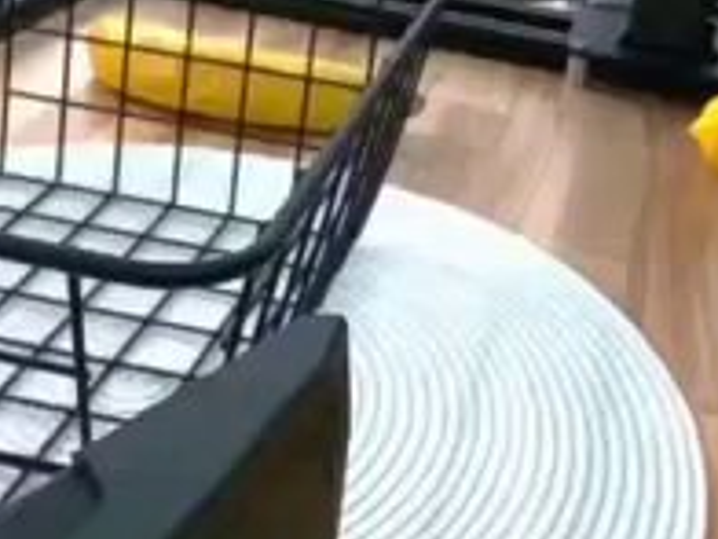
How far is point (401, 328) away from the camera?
442 mm

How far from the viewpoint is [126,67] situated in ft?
1.932

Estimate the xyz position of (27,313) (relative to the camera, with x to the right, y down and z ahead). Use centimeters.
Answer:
(-11.0, 1.4, 42.6)

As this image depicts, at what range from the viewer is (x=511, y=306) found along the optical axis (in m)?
0.463

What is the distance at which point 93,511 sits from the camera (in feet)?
0.238

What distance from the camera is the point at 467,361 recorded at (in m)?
0.426

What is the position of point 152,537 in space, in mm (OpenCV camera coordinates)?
(-11, 15, 69)

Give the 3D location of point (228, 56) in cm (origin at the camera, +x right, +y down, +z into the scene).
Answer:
(-6.4, -10.8, 60.8)

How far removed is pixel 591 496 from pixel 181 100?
1.043ft

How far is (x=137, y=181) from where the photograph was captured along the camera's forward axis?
1.718ft

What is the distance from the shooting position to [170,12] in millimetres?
744

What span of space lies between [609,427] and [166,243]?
0.619ft

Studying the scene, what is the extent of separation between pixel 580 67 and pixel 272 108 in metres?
0.214

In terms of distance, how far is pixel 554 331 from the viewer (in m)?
0.449

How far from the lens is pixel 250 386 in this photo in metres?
0.091
